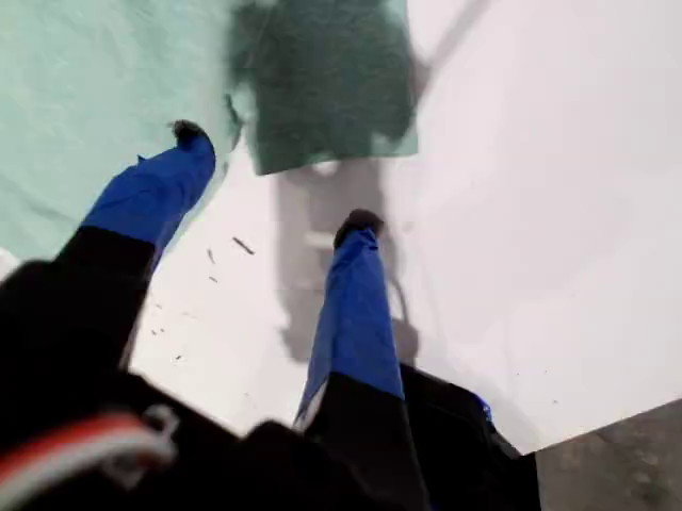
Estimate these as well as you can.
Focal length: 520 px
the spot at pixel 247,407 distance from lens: 33.6 centimetres
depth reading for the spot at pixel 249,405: 33.4 centimetres
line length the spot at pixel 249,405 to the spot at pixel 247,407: 0.3 centimetres
